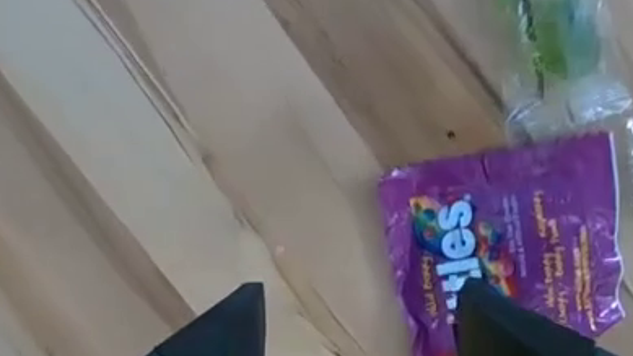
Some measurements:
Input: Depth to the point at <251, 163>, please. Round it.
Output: about 18cm
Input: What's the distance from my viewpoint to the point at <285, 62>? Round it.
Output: about 17cm
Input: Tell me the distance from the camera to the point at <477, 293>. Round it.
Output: about 10cm
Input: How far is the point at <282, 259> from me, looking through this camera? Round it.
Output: about 19cm
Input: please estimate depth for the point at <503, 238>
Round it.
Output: about 17cm
